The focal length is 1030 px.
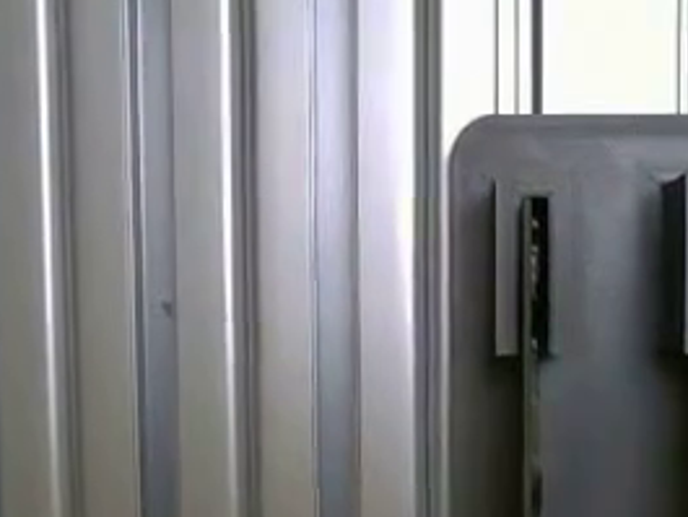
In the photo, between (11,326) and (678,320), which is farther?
(11,326)

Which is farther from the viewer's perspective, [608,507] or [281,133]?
[281,133]

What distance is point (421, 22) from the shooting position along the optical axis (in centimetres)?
23.1

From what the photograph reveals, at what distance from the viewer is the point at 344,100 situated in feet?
0.764

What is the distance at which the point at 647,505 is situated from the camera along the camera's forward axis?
210 mm

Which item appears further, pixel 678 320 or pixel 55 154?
pixel 55 154

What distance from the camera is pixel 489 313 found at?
219mm

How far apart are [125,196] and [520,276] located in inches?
3.57

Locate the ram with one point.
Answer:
(530,494)

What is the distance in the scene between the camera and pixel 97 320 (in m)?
0.236

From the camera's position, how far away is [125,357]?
0.770ft

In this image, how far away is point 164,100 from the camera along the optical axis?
23.8 cm

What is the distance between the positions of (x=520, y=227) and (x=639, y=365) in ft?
0.136

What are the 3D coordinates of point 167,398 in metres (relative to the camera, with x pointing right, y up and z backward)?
(-0.039, -0.032, -0.234)

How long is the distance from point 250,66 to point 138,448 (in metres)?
0.088

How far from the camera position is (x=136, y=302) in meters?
0.236

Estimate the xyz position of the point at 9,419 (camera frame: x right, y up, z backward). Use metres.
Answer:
(-0.074, -0.037, -0.237)

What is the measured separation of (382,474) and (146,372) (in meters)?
0.058
